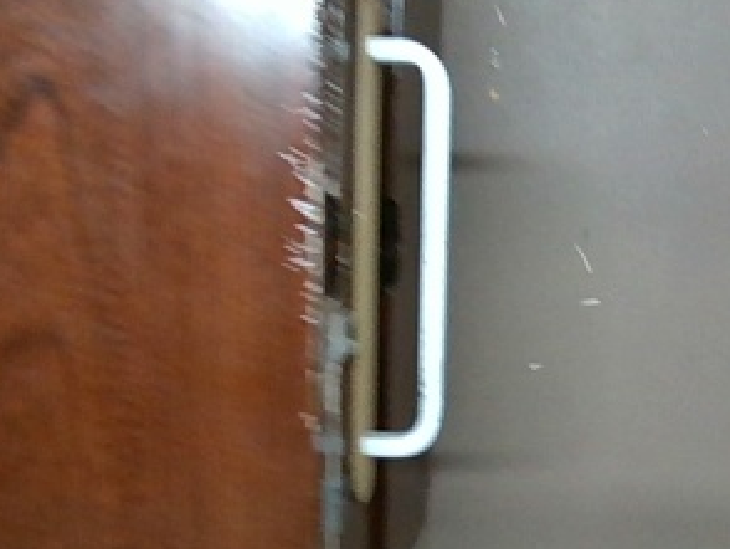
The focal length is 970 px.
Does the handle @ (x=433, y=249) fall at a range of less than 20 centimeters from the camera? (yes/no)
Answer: No
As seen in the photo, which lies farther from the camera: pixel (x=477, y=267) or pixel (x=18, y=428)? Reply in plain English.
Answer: Pixel (x=477, y=267) is the more distant one.
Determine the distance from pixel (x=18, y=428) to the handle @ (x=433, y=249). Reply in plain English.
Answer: My estimate is 16.5 centimeters.
